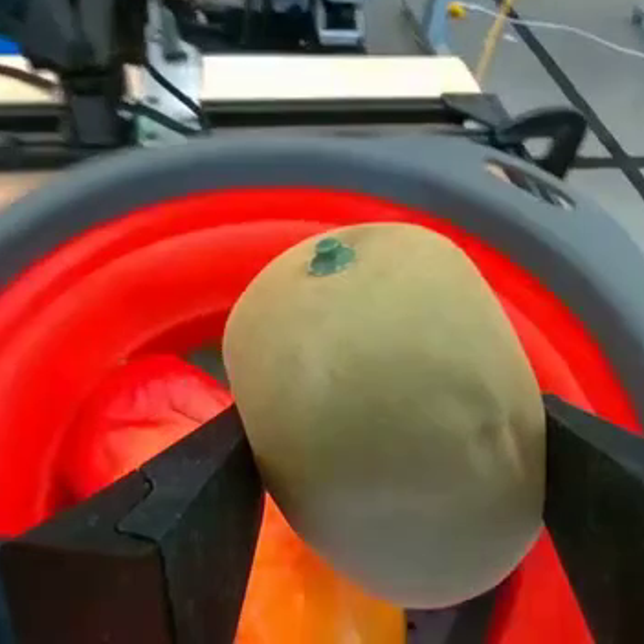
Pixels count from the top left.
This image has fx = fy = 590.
Q1. How wide is the brown-green kiwi-like fruit @ 389,406, so I know how far to open the claw? Give it in centimetres. No need to be exact.
A1. 4 cm.

